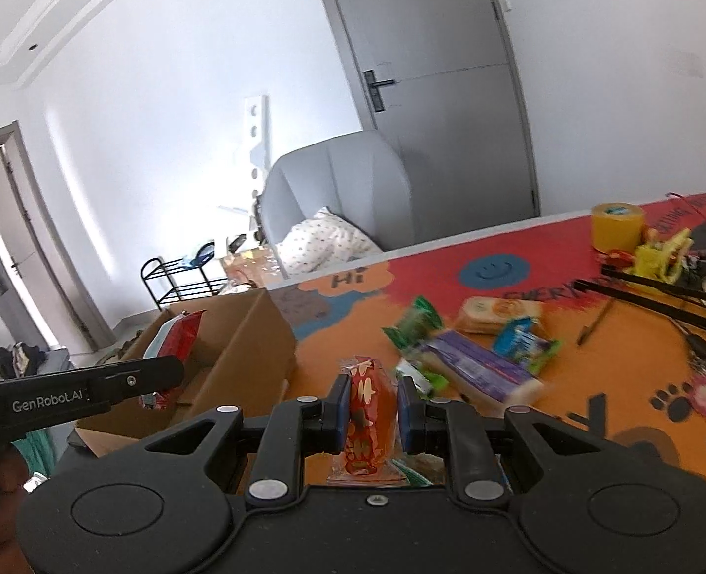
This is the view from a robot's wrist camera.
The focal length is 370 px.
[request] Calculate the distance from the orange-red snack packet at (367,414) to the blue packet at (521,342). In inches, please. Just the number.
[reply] 9.1
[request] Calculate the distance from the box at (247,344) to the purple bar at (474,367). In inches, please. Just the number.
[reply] 7.7
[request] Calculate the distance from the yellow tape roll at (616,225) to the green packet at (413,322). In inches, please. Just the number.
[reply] 11.5
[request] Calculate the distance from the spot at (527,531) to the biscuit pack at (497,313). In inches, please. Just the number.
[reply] 12.7
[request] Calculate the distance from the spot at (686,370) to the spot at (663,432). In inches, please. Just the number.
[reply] 3.0
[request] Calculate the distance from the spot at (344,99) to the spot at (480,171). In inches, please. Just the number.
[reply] 32.6
